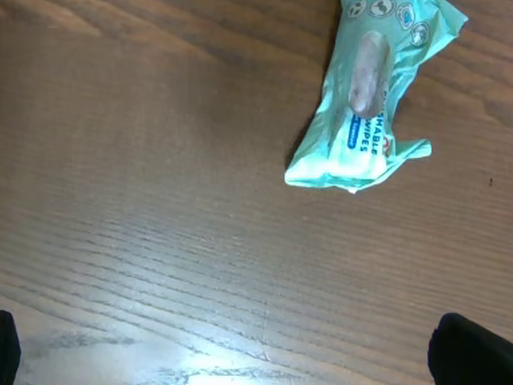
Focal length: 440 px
In the end effector's frame, what's the up/down move from the current aim to the green packet at column 400, row 23 in m? Answer in a sentence. Relative to where the jaws point in the wrist view, the green packet at column 400, row 23 is 0.049 metres up.
How far does the hand need to go straight ahead to be even with the green packet at column 400, row 23 in m? Answer in a sentence. The forward offset of the green packet at column 400, row 23 from the gripper's fingertips along the gripper's pointing direction is 0.166 metres.
Should the TCP slide left or right to align with the green packet at column 400, row 23? Answer in a sentence. Measured against the claw, the green packet at column 400, row 23 lies right.
